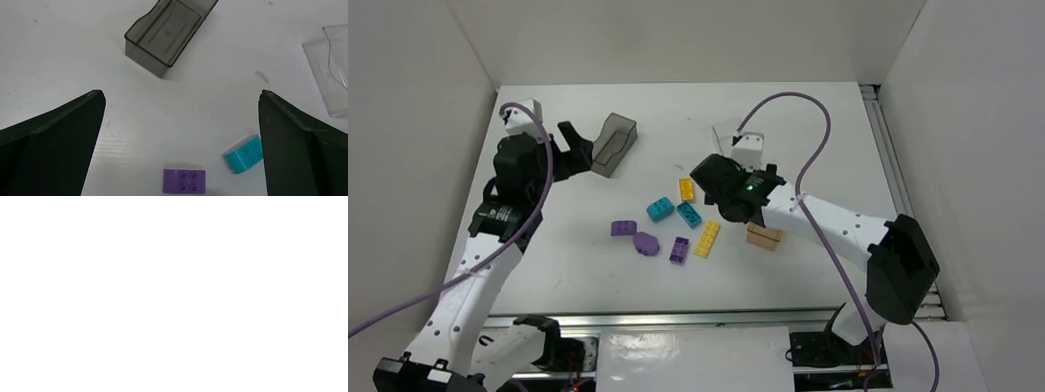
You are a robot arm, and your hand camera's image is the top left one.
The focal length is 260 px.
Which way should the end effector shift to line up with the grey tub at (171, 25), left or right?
left
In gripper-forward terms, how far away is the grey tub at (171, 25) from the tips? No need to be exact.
27 centimetres
